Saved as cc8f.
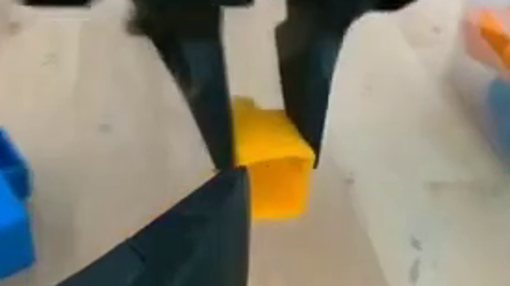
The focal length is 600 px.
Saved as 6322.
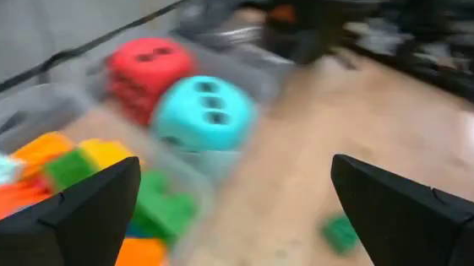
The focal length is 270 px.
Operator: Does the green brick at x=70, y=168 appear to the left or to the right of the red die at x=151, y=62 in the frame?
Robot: Left.
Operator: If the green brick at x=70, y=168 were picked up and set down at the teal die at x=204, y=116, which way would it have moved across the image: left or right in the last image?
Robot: Right.
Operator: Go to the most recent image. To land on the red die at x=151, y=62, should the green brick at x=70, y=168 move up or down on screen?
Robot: Up.
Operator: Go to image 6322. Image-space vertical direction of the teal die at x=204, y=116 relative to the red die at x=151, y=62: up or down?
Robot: Down.
